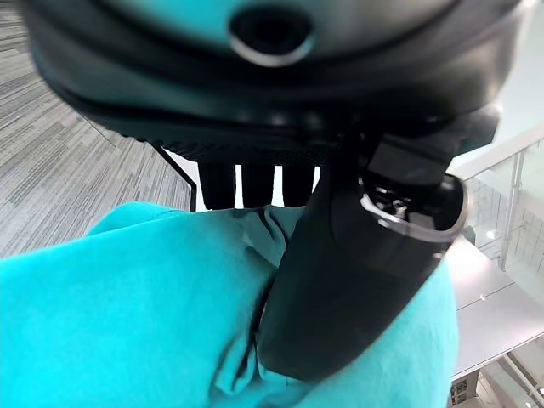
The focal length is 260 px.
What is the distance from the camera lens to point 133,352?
0.090 metres

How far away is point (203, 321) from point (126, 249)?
0.042 metres

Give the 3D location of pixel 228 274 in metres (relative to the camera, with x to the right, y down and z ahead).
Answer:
(-0.021, 0.023, 0.098)

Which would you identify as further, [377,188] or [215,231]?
[215,231]

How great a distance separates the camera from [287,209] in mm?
114

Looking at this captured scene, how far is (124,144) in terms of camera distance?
52.44 inches

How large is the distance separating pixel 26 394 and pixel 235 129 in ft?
0.344

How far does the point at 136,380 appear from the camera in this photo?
8.7 cm

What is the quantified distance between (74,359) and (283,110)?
10.4 centimetres

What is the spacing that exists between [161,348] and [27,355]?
0.041m

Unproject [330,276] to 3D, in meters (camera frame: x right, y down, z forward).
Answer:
(0.012, 0.017, 0.069)

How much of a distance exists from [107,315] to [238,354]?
4.8cm

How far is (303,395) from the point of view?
3.66 inches

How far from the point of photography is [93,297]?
93 millimetres

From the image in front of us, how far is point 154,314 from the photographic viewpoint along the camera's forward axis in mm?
95

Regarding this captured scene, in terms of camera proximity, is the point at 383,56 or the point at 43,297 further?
the point at 43,297

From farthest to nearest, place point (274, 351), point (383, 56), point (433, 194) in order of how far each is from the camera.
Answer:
1. point (274, 351)
2. point (433, 194)
3. point (383, 56)

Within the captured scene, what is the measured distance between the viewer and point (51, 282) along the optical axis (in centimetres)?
9.2

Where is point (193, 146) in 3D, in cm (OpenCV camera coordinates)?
(-2.3, -1.7, 6.6)

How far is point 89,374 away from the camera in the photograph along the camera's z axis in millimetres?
85

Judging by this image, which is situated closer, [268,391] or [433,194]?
[433,194]

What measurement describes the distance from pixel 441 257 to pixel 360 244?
0.068 feet

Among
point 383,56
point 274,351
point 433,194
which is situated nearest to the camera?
point 383,56
